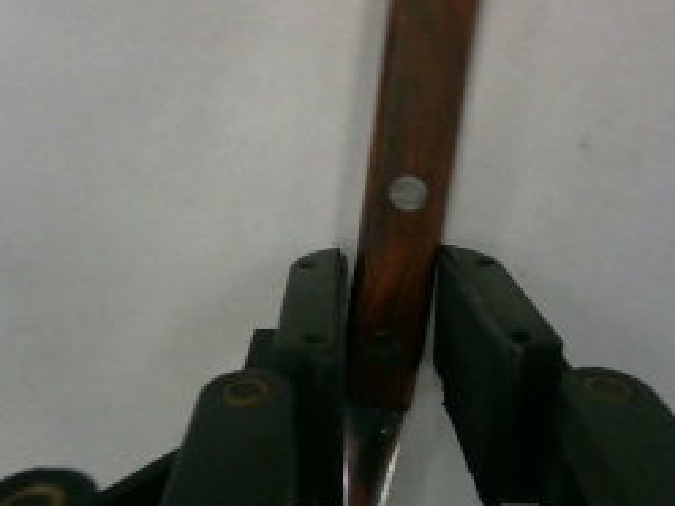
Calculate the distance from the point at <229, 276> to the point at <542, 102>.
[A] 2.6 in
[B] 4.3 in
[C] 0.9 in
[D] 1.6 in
A
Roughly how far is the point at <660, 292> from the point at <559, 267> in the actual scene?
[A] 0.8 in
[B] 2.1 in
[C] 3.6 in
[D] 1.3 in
A
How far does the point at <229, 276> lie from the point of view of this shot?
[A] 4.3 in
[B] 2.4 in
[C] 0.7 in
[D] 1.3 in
A
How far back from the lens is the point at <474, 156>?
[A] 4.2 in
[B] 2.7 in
A
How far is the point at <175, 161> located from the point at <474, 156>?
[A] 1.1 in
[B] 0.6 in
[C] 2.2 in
C
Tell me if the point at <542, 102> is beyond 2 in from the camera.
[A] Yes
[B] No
A
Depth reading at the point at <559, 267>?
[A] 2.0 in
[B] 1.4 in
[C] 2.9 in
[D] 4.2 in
D
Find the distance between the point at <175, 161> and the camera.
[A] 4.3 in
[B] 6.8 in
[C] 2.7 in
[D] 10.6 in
A
